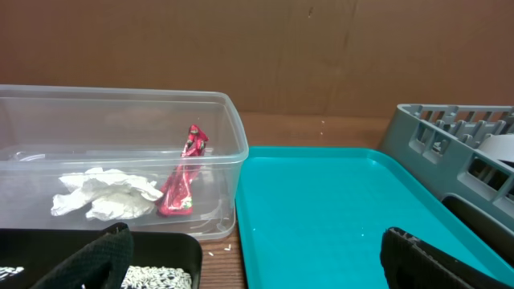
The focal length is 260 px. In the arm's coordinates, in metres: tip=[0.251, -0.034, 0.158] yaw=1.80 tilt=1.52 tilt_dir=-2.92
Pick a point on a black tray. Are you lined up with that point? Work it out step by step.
Black tray: at (34, 249)
Spot straight below the gripper: below the picture
Offset right in the picture ≈ -0.184 m
Offset up in the picture ≈ 0.090 m
Picture right, in the arm's axes = (cos(yaw), sin(yaw)) = (cos(1.80), sin(1.80)) = (-0.227, 0.974)
Picture up, in the arm's axes = (-sin(yaw), cos(yaw)) = (-0.974, -0.227)
Move = offset right × picture right + offset up × picture up = -0.184 × (-0.227, 0.974) + 0.090 × (-0.974, -0.227) = (-0.046, -0.200) m
Target = tip + move = (0.251, -0.034) + (-0.046, -0.200) = (0.205, -0.234) m
Length of the move = √((-0.046)² + (-0.200)²) = 0.205 m
Lined up (within 0.02 m)? 0.205 ≥ 0.02, so no
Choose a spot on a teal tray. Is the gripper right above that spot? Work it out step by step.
Teal tray: at (324, 197)
Spot straight below the gripper: below the picture
Offset right in the picture ≈ 0.120 m
Offset up in the picture ≈ 0.231 m
Picture right, in the arm's axes = (cos(yaw), sin(yaw)) = (cos(1.80), sin(1.80)) = (-0.227, 0.974)
Picture up, in the arm's axes = (-sin(yaw), cos(yaw)) = (-0.974, -0.227)
Move = offset right × picture right + offset up × picture up = 0.120 × (-0.227, 0.974) + 0.231 × (-0.974, -0.227) = (-0.252, 0.064) m
Target = tip + move = (0.251, -0.034) + (-0.252, 0.064) = (-0.001, 0.030) m
Length of the move = √((-0.252)² + 0.064²) = 0.260 m
Lined up (within 0.02 m)? 0.260 ≥ 0.02, so no
